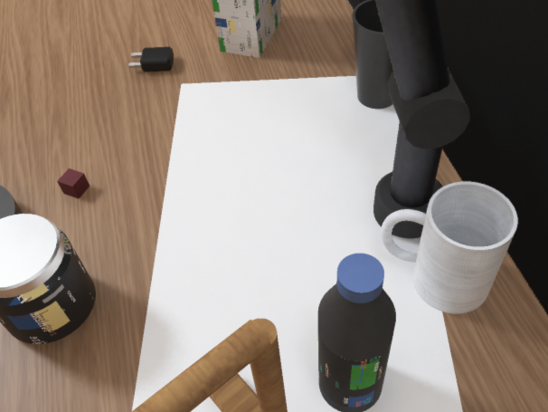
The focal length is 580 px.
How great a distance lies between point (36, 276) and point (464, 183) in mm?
367

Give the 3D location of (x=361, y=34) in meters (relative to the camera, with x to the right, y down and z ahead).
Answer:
(0.097, -0.189, 0.643)

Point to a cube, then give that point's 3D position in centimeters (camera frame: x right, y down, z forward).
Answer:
(73, 183), at (-21.9, -2.5, 64.3)

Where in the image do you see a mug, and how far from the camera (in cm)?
(451,263), 47.7 cm

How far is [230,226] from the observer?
0.62m

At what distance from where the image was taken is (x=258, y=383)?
0.33 m

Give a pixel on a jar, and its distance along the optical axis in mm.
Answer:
(30, 278), 476 mm

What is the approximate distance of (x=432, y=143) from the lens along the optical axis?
49.2 centimetres

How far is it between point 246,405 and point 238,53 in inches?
19.63

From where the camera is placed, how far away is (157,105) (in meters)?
0.75

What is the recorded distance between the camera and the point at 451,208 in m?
0.52

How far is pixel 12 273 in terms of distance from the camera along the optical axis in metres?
0.48

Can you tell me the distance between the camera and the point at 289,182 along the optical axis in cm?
65.1

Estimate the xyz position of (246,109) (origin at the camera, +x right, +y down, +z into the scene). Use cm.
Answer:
(-3.4, -12.2, 73.5)

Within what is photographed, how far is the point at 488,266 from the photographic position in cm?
47.6

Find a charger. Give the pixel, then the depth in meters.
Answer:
(154, 59), 0.781 meters

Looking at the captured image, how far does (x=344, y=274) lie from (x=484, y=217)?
0.22 meters
